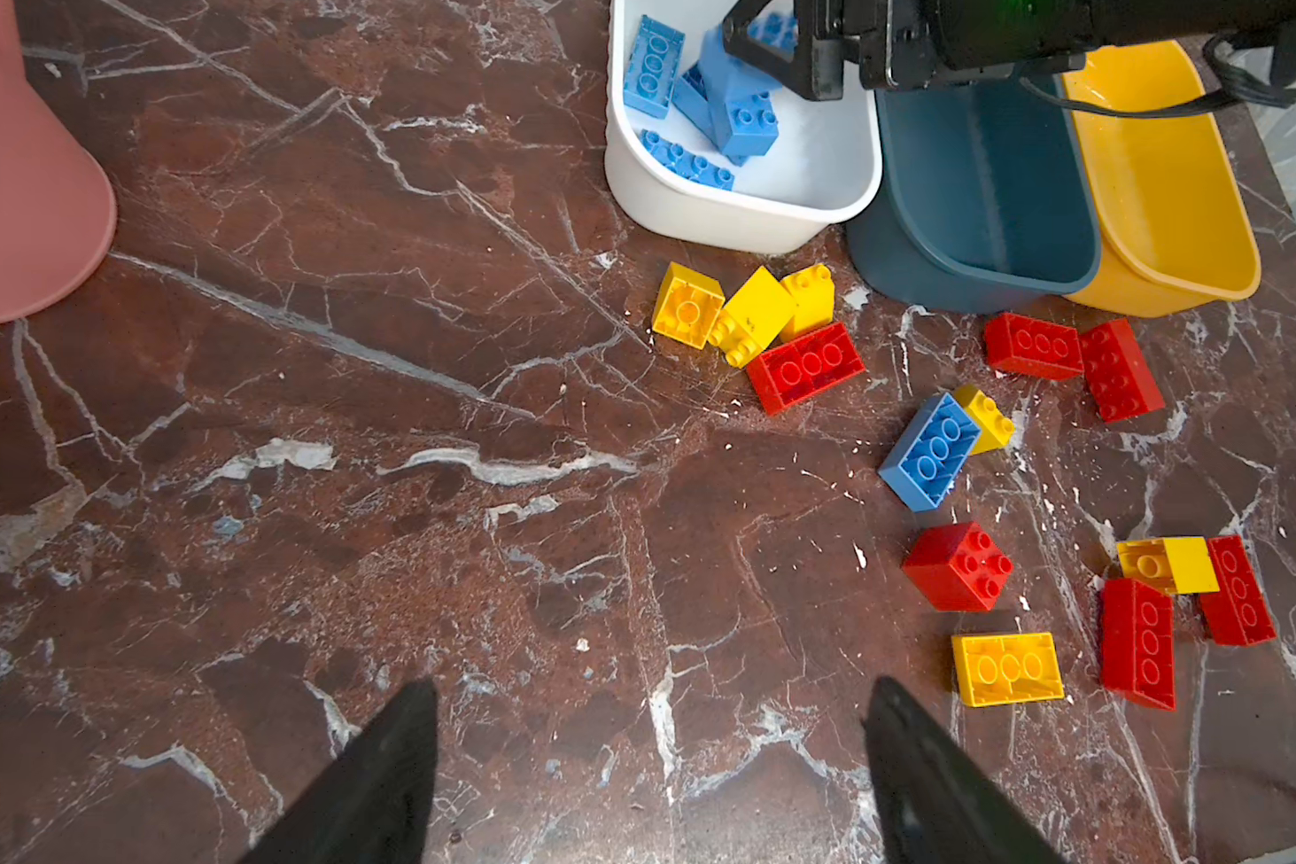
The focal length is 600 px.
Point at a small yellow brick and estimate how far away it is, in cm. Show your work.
Pixel: (988, 418)
Endpoints: (976, 387), (996, 449)
Apparent size = sqrt((996 - 976)^2 + (449 - 387)^2) = 65 px
Actual size ≈ 3.8 cm
Distance from the camera = focal length * actual size / apparent size = 600 * 3.8 / 65 = 35.1 cm
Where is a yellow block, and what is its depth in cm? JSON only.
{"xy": [1158, 570], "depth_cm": 38.1}
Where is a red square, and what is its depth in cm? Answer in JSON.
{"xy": [960, 568], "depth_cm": 31.4}
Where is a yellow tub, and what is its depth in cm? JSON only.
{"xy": [1158, 188], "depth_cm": 51.0}
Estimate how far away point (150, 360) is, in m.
0.263
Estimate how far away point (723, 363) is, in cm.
35.3
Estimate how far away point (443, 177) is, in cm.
33.2
